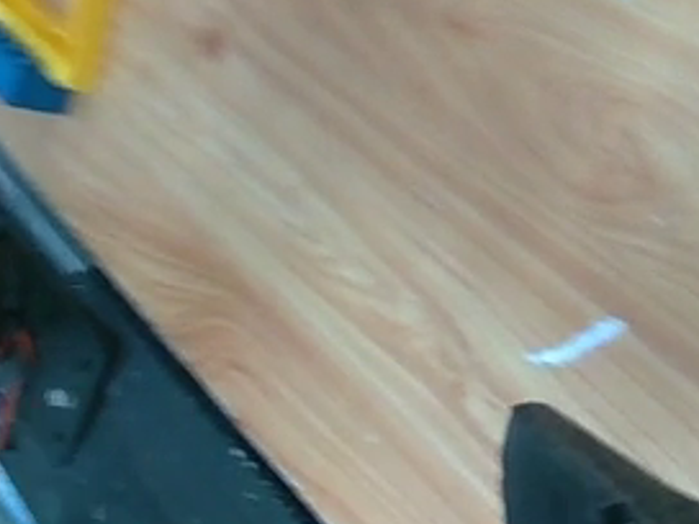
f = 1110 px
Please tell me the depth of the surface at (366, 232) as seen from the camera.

385 mm

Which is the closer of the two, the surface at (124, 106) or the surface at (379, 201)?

The surface at (379, 201)

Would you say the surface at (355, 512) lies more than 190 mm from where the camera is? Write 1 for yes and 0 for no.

1

